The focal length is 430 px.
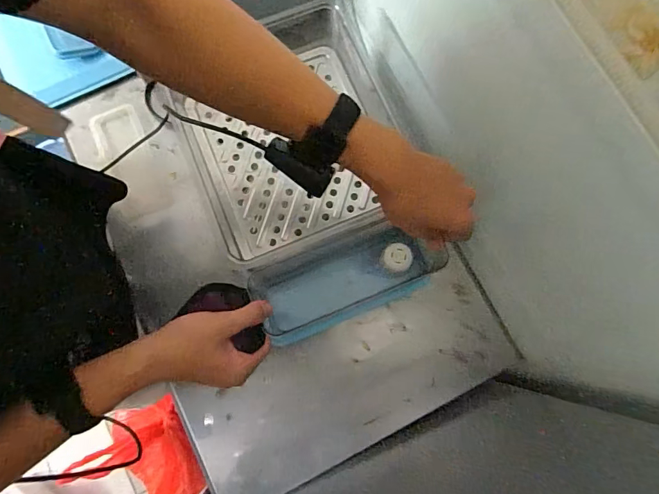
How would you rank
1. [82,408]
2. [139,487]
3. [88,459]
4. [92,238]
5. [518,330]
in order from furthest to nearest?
[139,487]
[88,459]
[518,330]
[92,238]
[82,408]

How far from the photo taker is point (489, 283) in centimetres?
68.1

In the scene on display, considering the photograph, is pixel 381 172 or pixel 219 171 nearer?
pixel 381 172

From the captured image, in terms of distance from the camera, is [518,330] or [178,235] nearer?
[518,330]

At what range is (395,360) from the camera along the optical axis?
679mm

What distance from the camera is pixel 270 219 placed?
22.42 inches

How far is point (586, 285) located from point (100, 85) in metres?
0.869

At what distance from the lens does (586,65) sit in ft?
1.052

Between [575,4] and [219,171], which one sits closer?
[575,4]

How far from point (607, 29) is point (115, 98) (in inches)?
30.03

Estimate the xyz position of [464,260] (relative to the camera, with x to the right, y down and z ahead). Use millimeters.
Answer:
(218, 22, 691)

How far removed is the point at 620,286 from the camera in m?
0.583

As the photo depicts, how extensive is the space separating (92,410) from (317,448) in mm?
361

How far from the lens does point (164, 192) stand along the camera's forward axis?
75.7 centimetres

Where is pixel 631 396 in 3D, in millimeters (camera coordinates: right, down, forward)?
(403, 199, 568)

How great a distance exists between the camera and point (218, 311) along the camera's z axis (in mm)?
439

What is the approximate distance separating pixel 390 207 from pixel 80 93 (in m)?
0.654

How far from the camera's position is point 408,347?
26.86 inches

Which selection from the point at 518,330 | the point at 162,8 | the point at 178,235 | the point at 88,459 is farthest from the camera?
the point at 88,459

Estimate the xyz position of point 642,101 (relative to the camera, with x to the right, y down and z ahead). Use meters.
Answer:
(0.215, -0.100, 0.293)

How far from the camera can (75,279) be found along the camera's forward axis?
49.9 centimetres

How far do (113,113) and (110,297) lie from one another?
0.376m

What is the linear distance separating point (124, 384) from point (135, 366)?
0.018 metres
